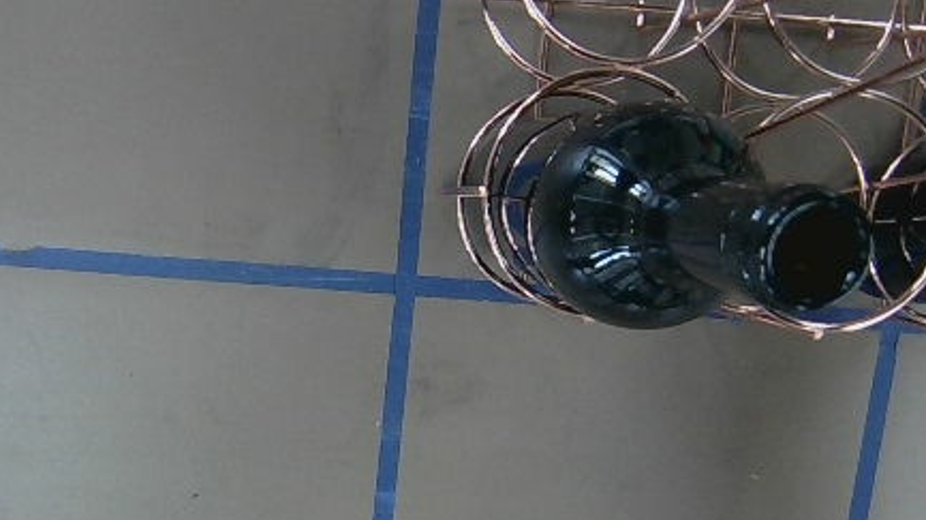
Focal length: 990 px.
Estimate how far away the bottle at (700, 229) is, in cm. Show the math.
True span ≈ 6.0 cm
Edges: (700, 114), (700, 315)
Span in the image = 315 - 114 = 201 px
Depth = focal length × true span / span in the image = 990 × 6.0 / 201 = 29.6 cm
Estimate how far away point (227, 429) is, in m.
0.479
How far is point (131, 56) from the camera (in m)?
0.446
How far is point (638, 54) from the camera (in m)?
0.452
